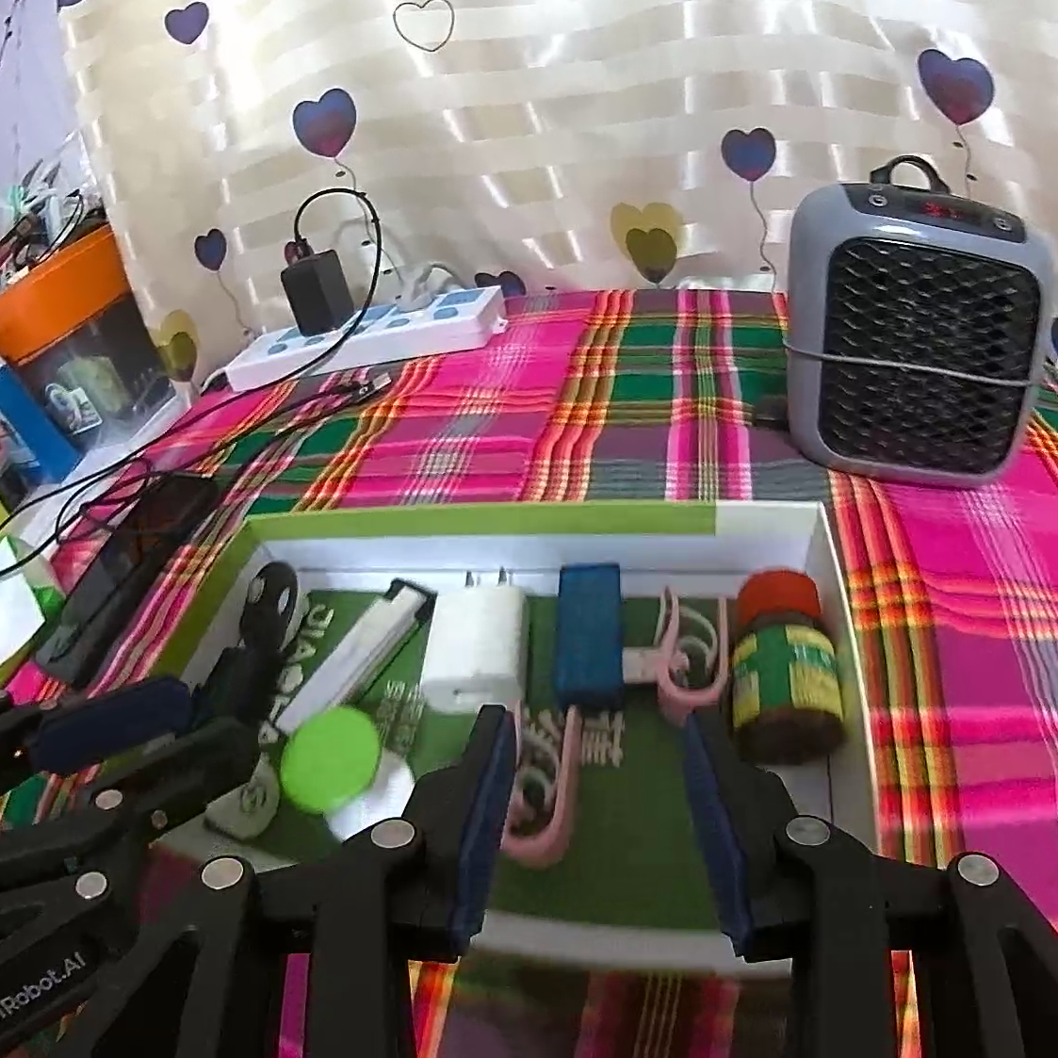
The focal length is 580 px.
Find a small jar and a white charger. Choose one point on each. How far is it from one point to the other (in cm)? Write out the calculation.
Small jar: pixel (787, 666), depth ≈ 15.0 cm
White charger: pixel (476, 647), depth ≈ 18.0 cm
Difference in the image plane ≈ 8.9 cm
Depth difference = 18.0 - 15.0 = 3.0 cm
Straight-line distance = sqrt(difference in the image plane^2 + depth difference^2) = sqrt(8.9^2 + 3.0^2) = 9.4 cm
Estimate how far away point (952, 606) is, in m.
0.191
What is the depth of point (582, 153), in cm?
36.3
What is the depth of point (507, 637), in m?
0.182
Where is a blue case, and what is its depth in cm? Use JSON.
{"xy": [591, 633], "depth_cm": 18.5}
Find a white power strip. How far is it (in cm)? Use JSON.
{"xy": [372, 332], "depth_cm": 39.4}
